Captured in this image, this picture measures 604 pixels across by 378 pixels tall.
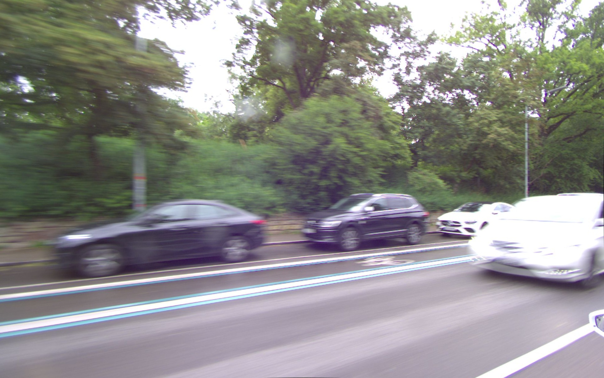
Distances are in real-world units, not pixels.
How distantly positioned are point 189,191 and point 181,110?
2.74m

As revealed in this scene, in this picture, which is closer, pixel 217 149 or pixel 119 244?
pixel 119 244

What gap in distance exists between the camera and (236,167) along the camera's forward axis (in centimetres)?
1389

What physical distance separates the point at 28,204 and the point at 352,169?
36.3ft

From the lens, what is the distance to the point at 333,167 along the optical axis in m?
12.1

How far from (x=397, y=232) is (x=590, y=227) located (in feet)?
16.3

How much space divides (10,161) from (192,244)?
795 centimetres

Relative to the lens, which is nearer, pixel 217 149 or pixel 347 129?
pixel 347 129

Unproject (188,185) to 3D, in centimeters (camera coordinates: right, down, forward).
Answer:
(-412, -21, 1107)

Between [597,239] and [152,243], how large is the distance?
8441 mm

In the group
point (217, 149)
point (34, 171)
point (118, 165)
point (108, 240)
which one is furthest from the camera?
point (217, 149)

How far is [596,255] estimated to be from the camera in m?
5.45

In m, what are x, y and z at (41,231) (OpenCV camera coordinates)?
(-7.32, 1.09, 8.64)

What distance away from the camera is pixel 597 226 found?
5787 mm

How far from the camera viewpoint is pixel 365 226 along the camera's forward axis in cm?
945

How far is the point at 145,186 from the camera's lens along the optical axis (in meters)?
11.0

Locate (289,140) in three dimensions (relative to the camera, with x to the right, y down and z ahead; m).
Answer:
(-0.61, -2.02, 12.67)

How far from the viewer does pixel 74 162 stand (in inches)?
458

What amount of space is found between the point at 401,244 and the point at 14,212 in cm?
1110

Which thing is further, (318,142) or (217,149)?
(217,149)

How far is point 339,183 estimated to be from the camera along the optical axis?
13.1 meters

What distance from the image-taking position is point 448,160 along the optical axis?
22.4m

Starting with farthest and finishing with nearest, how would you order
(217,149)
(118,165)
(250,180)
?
(217,149) → (250,180) → (118,165)
